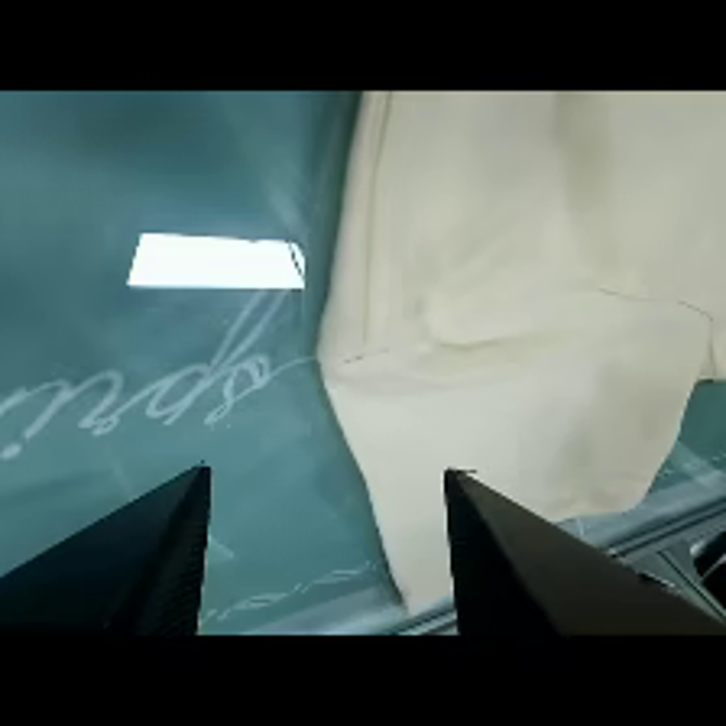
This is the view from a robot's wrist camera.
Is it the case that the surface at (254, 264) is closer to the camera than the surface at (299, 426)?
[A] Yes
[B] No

[A] Yes

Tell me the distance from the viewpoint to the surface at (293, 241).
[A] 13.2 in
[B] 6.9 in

[B] 6.9 in

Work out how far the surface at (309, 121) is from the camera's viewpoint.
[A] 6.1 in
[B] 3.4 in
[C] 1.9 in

[A] 6.1 in

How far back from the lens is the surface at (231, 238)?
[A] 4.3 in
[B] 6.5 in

[B] 6.5 in

